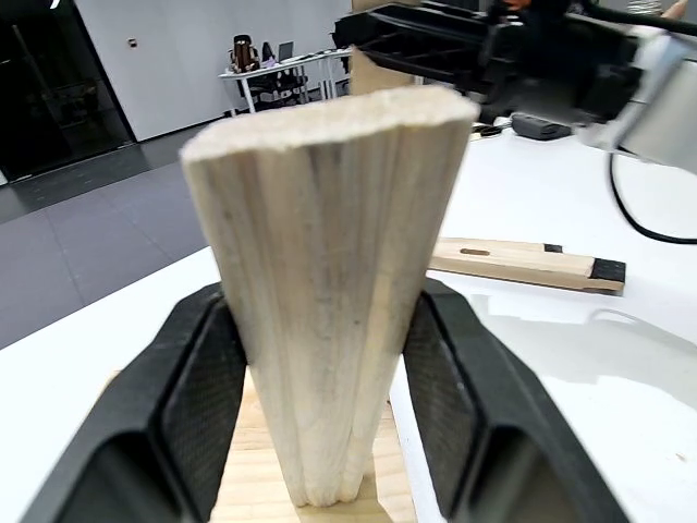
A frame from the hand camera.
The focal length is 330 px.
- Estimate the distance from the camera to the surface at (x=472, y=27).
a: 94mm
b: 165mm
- b
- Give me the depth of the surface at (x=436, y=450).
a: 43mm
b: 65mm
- b
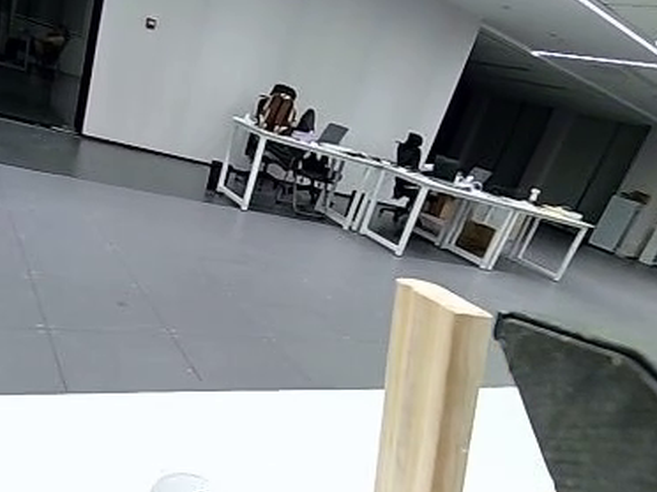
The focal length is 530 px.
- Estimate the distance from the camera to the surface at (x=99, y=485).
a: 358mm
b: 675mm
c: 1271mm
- a
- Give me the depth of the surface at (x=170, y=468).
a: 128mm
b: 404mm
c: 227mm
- b
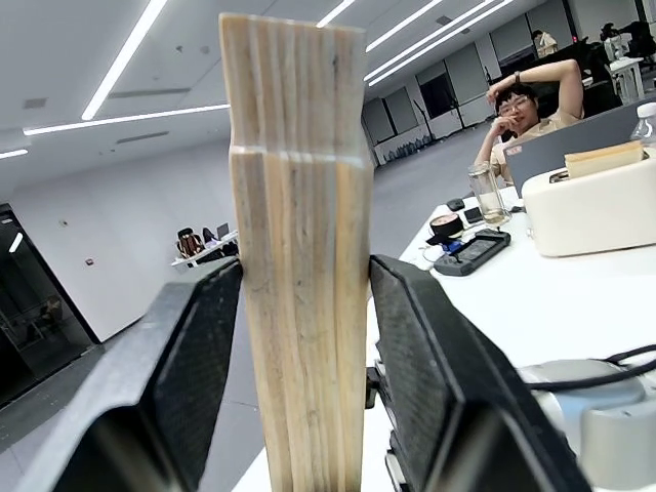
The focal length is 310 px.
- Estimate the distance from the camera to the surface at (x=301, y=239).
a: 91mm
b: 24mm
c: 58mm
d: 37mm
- a
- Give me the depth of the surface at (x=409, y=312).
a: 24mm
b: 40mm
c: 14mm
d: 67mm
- d
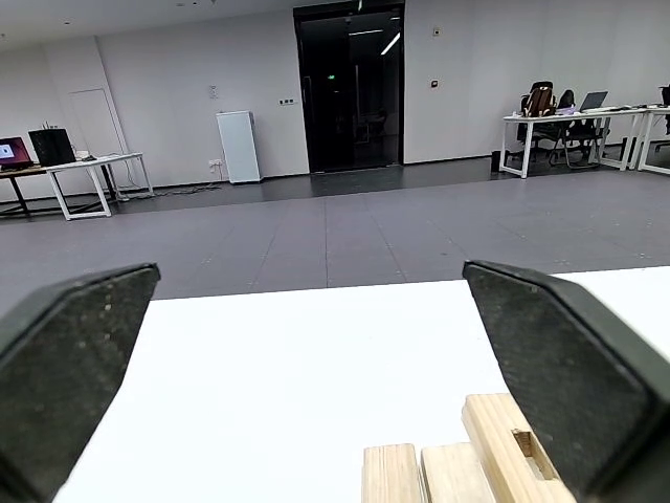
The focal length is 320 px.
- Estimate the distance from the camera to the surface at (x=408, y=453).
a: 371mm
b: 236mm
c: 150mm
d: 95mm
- b
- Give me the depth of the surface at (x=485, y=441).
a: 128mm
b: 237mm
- b
